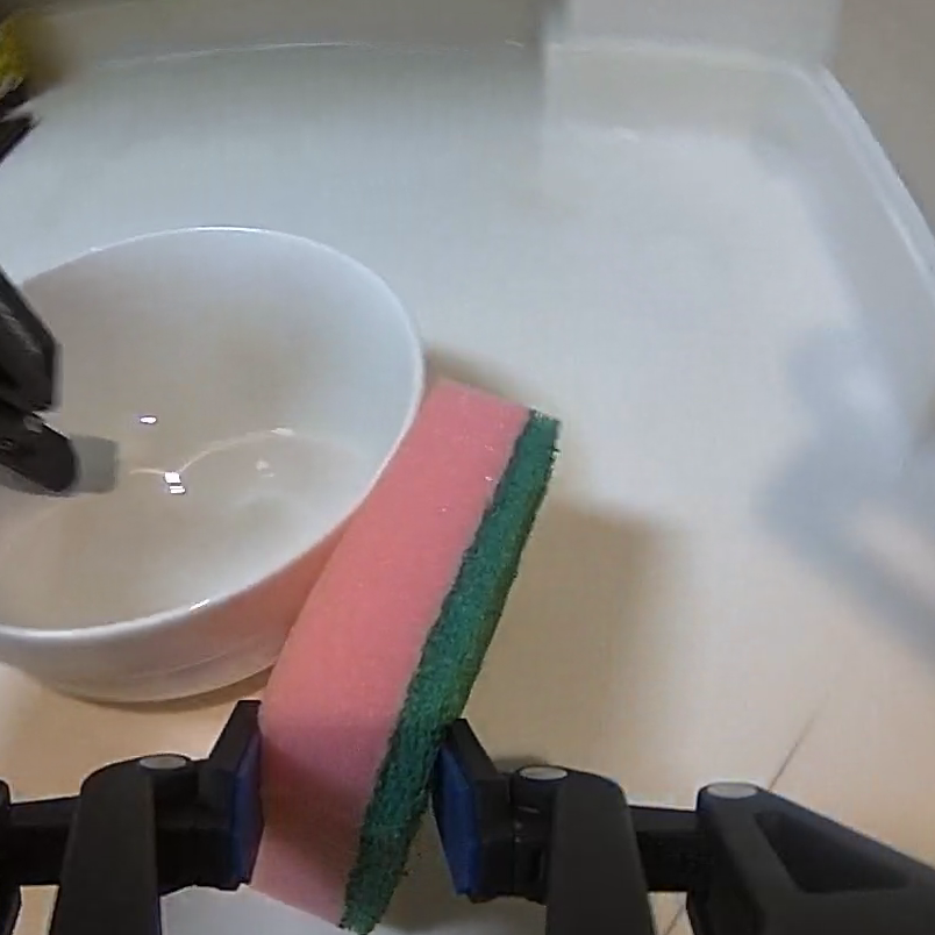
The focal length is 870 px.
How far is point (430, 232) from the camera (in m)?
0.387
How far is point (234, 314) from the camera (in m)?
0.283
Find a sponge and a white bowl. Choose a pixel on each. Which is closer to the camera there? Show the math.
Sponge: pixel (379, 664), depth ≈ 13.1 cm
White bowl: pixel (250, 370), depth ≈ 29.0 cm
Comparison: 13.1 < 29.0
Answer: sponge
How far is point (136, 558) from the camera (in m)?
0.276
